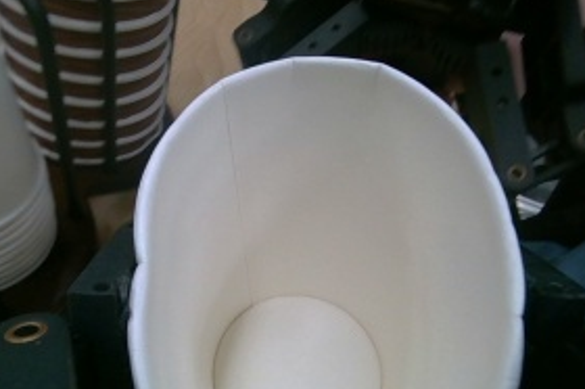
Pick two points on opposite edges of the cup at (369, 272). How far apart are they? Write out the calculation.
Physical span: about 6.2 cm
Endpoints: (136, 272), (523, 272)
Apparent span = 523 - 136 = 387 px
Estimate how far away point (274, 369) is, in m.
0.128
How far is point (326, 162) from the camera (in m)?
0.098
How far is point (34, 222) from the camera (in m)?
0.201
